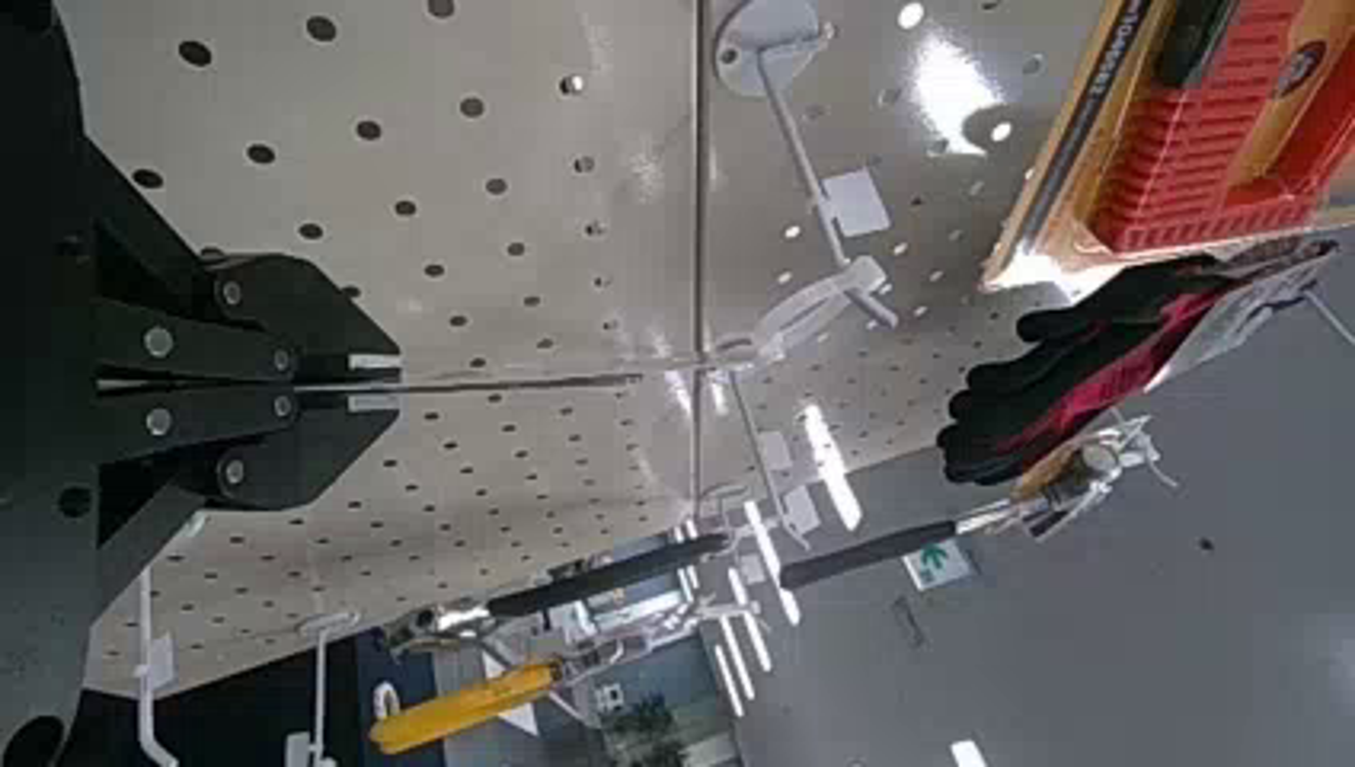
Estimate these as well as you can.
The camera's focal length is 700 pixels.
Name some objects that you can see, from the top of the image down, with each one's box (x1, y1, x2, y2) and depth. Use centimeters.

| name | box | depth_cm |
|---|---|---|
| white metal pegboard hook | [716, 0, 898, 326] | 20.8 |
| black red work glove | [936, 256, 1237, 486] | 32.5 |
| black handled tool | [486, 534, 729, 620] | 30.8 |
| white metal pegboard hook | [297, 610, 361, 767] | 46.6 |

